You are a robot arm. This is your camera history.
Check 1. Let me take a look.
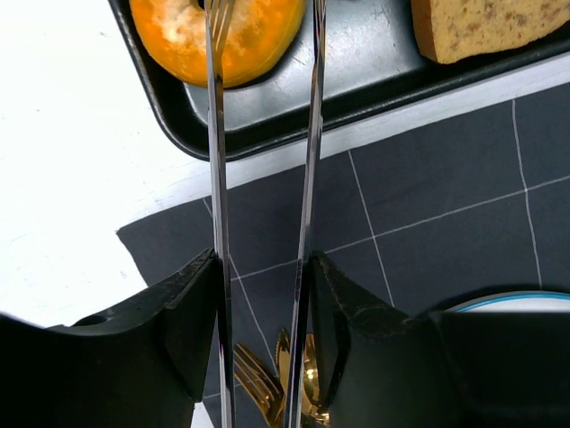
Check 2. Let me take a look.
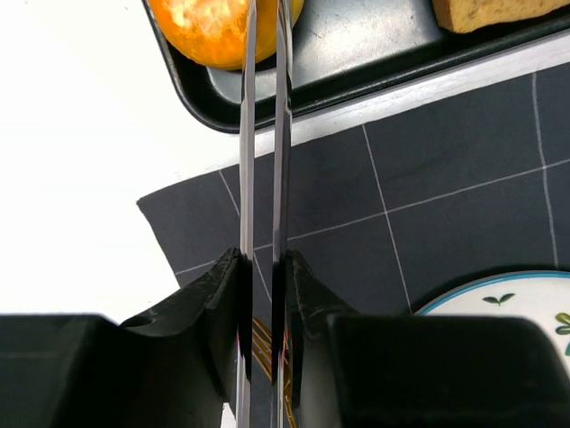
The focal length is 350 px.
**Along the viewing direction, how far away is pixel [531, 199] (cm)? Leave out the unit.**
22.3

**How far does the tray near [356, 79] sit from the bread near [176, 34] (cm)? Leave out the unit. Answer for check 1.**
10.4

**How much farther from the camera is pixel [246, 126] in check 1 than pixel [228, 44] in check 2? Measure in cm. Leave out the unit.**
5.8

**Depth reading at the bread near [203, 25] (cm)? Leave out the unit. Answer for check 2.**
16.4

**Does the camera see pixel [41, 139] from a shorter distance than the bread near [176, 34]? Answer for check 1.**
no

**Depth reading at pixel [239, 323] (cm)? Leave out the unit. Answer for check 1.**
26.4

